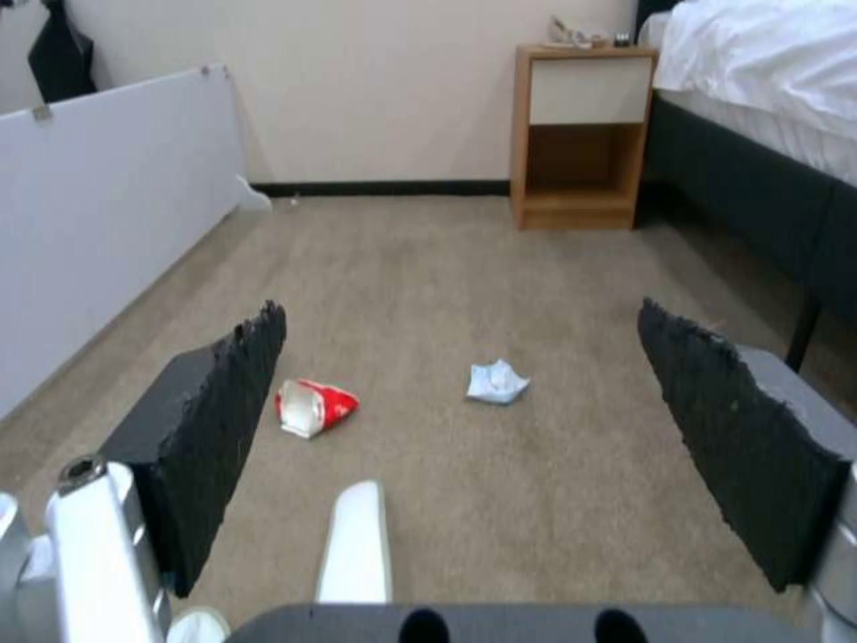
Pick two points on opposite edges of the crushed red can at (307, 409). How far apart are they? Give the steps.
Real span ≈ 14.0 cm
Edges: (275, 401), (343, 418)
Span in pixels = √((343 - 275)² + (418 - 401)²) = 70 px
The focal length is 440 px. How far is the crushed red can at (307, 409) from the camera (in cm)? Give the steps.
Depth = focal length · real span / span in pixels = 440 · 14.0 / 70 = 88.0 cm
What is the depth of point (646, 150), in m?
1.46
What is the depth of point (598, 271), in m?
1.30
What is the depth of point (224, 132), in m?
1.66
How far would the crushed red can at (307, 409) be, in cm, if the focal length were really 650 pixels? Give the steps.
Depth = focal length · real span / span in pixels = 650 · 14.0 / 70 = 130.0 cm
